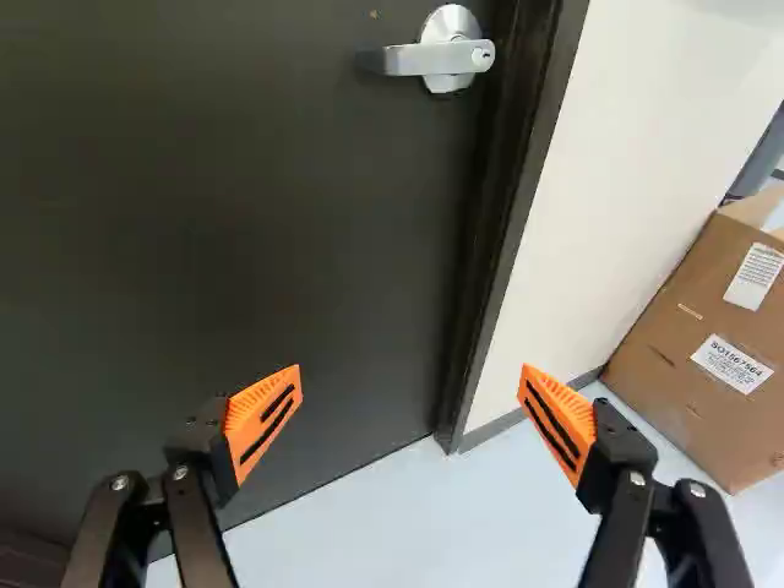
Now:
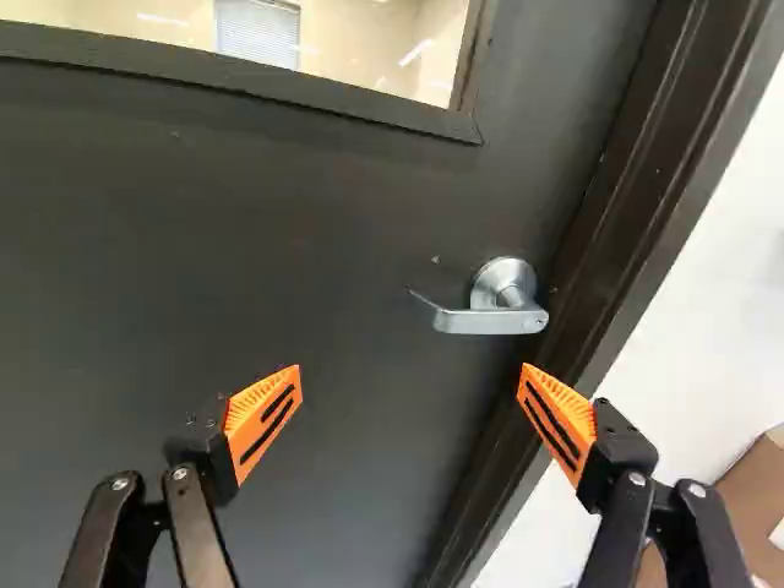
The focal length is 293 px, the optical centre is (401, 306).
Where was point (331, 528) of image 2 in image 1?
[350, 355]
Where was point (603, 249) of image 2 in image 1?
out of view
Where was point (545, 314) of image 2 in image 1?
[491, 45]
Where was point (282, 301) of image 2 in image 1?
[231, 83]
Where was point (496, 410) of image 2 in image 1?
[469, 208]
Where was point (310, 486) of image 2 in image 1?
[320, 311]
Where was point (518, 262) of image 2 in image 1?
[460, 8]
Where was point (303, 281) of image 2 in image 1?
[245, 52]
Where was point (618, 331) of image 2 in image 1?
[561, 58]
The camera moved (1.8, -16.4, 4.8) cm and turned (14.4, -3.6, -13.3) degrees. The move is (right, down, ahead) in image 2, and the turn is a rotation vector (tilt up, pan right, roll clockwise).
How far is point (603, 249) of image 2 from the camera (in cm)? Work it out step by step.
In image 1: out of view, so can't triangulate
Estimated depth: about 29.7 cm
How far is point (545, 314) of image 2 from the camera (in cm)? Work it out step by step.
In image 1: (491, 45)
Lens distortion: small
With the camera's turn undone = (491, 45) rotated by (-14.4, 3.6, 13.3) degrees = (539, 174)
Parallax in y = 174 - 314 = -140 px
Pixels from centre = 174 - 306 = -132 px
Depth = (focal length * move down - pixels from centre * move ahead) / parallax = (293 * (-16.4) - (-132) * 4.8) / (-140) = (-4805.2 - (-633.6)) / (-140) = -4171.6 / (-140) = 29.8 cm
